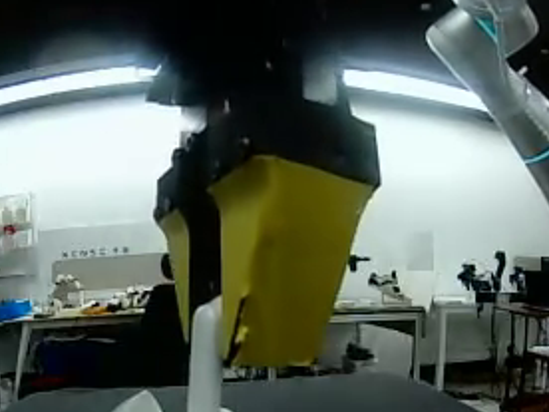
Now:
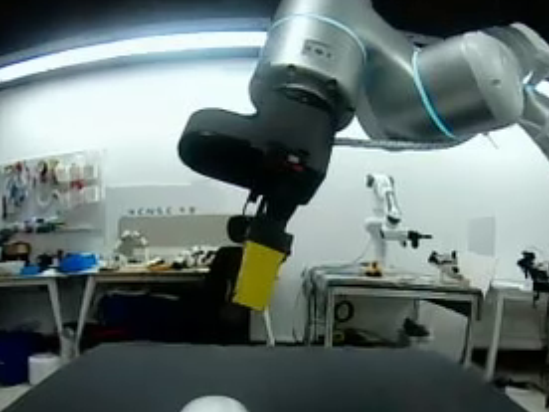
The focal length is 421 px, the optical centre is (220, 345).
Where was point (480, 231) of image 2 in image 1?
[418, 248]
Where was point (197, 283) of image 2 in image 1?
[134, 325]
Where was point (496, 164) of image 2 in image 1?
[431, 179]
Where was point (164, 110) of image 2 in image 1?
[94, 148]
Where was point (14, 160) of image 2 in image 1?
out of view
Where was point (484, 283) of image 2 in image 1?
[426, 300]
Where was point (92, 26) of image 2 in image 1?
[24, 64]
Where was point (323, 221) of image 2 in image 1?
hidden
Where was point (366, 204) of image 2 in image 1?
hidden
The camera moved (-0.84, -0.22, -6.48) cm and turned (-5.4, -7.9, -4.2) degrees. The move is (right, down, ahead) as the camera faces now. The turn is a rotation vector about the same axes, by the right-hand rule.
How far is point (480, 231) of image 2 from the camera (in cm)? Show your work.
Same point in image 1: (418, 248)
Lens distortion: too large to triangulate
Depth ≈ 251.8 cm
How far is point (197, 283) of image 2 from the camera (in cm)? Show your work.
Same point in image 1: (134, 325)
Lens distortion: small
With the camera's turn undone = (134, 325) rotated by (5.4, 7.9, 4.2) degrees = (196, 282)
Disparity in x = 196 - 197 = -1 px, too small to triangulate
Depth ≈ 273.0 cm
